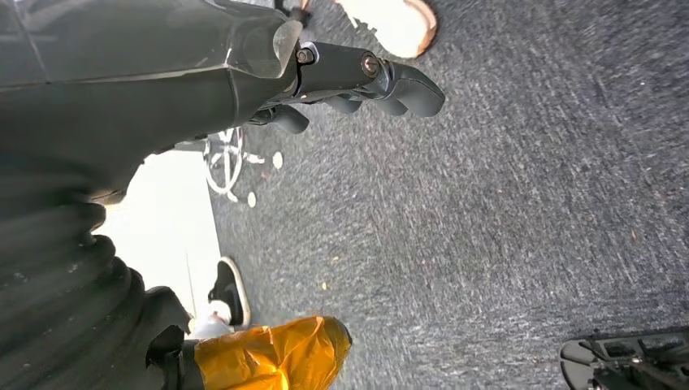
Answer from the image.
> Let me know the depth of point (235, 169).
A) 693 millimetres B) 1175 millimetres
B)
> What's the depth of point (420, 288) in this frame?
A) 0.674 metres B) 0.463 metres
A)
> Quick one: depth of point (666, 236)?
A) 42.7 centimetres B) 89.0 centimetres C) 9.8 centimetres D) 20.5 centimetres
A)
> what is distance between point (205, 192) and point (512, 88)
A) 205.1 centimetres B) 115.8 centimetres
B)
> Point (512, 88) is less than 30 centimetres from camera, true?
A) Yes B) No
B)
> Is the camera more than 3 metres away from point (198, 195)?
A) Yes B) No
B)
